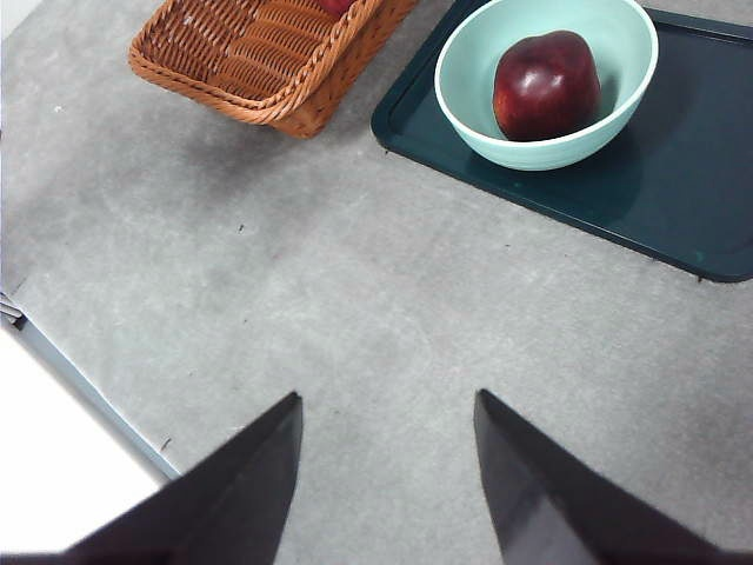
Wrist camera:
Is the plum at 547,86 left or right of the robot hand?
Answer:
right
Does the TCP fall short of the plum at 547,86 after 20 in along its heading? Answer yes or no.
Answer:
no
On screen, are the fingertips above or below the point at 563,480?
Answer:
above
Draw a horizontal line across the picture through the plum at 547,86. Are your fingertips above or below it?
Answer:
below
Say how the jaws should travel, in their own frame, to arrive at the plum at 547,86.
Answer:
3.5 in right / 2.6 in up / 8.1 in forward
